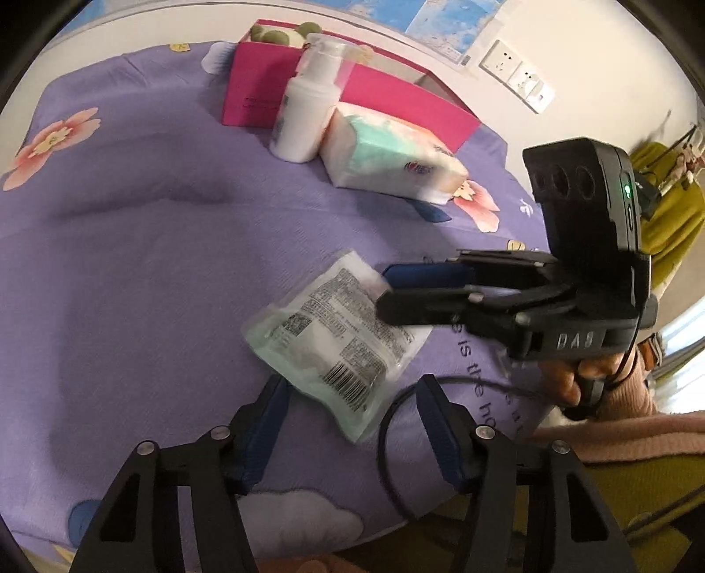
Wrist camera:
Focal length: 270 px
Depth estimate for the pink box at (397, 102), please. About 21.2 cm.
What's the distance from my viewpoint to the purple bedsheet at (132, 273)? Roughly 11.0 cm from the viewpoint.
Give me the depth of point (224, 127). Approximately 19.7 cm.
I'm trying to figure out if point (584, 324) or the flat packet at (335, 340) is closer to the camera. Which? The closer one is point (584, 324).
